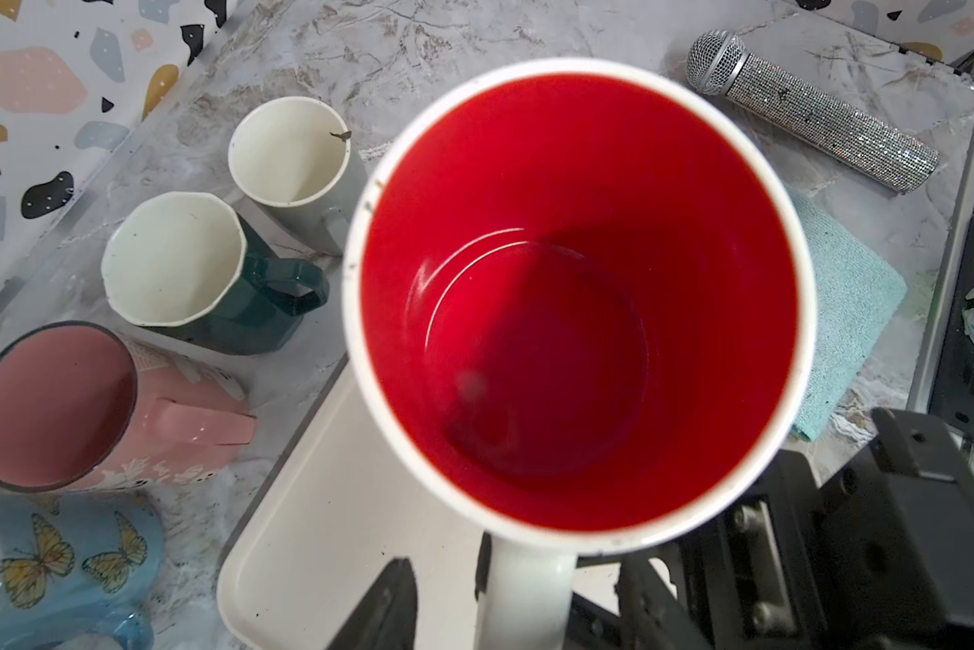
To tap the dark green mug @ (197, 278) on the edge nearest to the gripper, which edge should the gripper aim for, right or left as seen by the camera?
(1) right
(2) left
(1)

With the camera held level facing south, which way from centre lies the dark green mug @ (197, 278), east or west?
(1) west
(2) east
(2)

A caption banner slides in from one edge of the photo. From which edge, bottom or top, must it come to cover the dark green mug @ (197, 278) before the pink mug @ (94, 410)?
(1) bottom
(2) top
(2)

